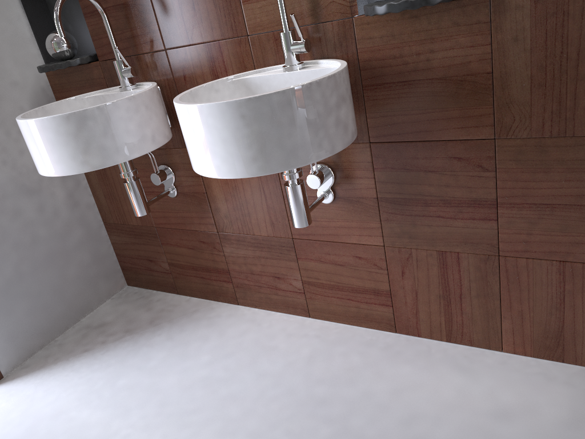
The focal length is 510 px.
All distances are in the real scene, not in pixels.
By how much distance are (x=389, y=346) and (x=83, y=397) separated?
3.25 ft

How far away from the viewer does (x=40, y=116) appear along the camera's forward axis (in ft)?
5.22

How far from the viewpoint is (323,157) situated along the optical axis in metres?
1.09

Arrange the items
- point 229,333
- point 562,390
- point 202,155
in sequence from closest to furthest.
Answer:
point 202,155 → point 562,390 → point 229,333

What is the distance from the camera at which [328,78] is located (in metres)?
1.06

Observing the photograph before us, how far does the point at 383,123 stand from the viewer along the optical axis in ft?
4.31

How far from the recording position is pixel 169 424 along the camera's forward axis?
1.45 m

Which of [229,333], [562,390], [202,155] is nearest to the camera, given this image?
[202,155]

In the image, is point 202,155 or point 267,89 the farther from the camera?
point 267,89

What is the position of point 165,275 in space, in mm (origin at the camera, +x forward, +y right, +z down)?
(2092, -522, 230)

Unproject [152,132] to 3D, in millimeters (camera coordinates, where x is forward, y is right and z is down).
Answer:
(1475, -408, -254)

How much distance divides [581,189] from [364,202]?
54 centimetres

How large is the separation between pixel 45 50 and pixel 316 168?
1195 millimetres

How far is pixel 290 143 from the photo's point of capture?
1050mm

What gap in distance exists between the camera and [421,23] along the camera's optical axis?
1156mm

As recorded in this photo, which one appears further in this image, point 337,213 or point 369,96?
point 337,213

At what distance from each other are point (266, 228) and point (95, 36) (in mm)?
856

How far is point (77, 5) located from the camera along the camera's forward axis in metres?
1.82

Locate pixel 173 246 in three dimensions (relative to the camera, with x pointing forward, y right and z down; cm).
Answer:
(198, -46, 11)

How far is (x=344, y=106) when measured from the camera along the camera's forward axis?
112 cm

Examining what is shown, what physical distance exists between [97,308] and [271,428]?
111cm

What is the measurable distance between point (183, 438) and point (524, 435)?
87cm

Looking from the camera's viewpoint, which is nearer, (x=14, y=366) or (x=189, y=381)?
(x=189, y=381)
